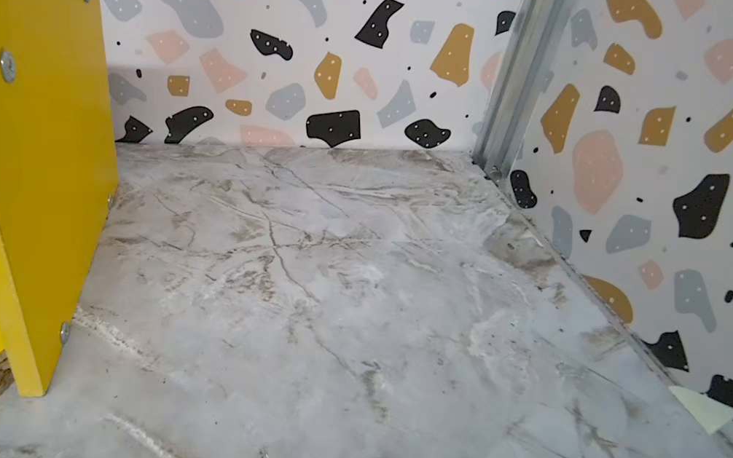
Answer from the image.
The camera sees the spot at (99, 143) at a depth of 298 millimeters.
The distance between the camera and the spot at (664, 297) comes out to 402 millimeters.
The spot at (98, 410) has a depth from the camera of 205 millimeters.
Of the spot at (455, 124) and the spot at (706, 254), the one in front from the camera's view is the spot at (706, 254).
A straight line from the spot at (98, 410) to the spot at (455, 124) would be 442 millimeters long.
The direct distance between the spot at (664, 297) and the spot at (99, 143) works out to 404 millimeters.
